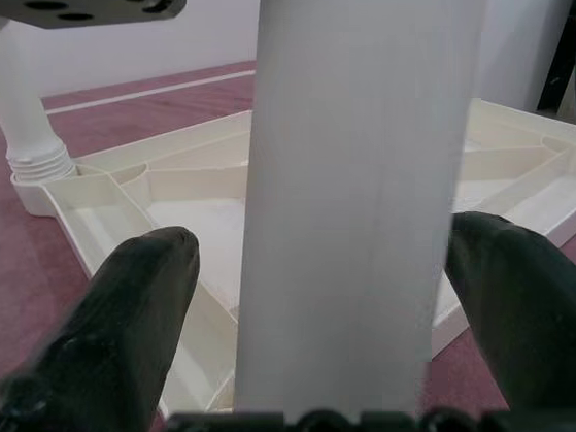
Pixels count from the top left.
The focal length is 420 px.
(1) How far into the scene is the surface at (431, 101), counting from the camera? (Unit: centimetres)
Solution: Approximately 7.9 centimetres.
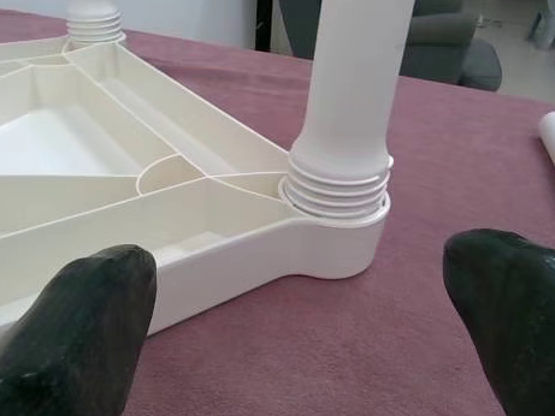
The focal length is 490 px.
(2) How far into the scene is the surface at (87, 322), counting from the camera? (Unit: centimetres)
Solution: Approximately 6.6 centimetres.
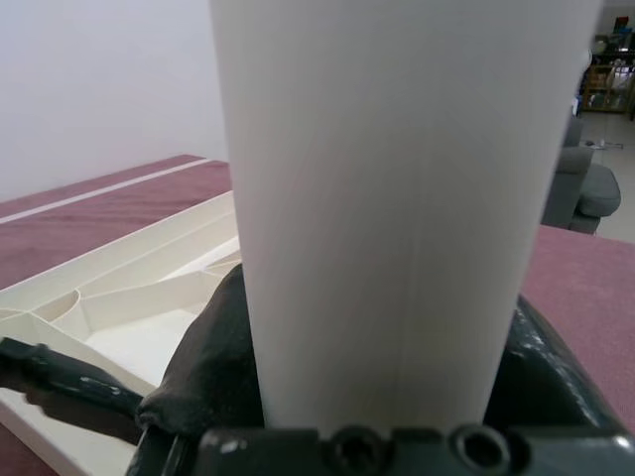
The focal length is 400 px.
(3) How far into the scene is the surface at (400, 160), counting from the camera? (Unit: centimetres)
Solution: Approximately 5.4 centimetres.
